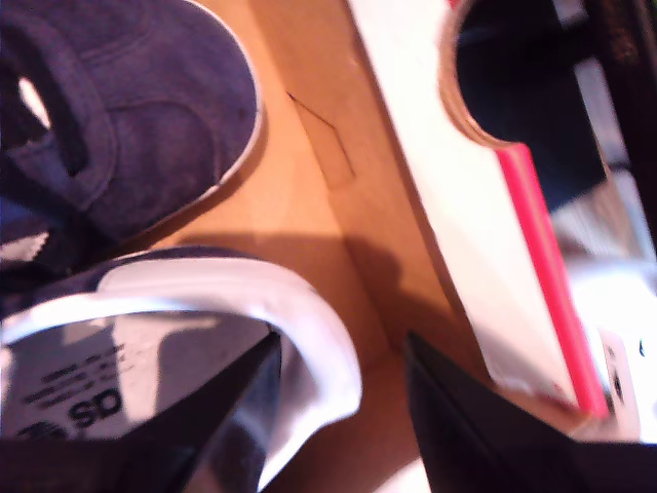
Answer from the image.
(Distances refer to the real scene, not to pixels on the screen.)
distance between the spot at pixel (338,349) and the spot at pixel (493,298): 0.069 m
distance between the spot at pixel (543,141) and the spot at pixel (63,394): 0.278 m
distance between the spot at pixel (380,151) and the spot at pixel (127,153): 0.088 m
distance from camera to the spot at pixel (127,153): 0.142 m
range to the spot at pixel (380,151): 0.178 m
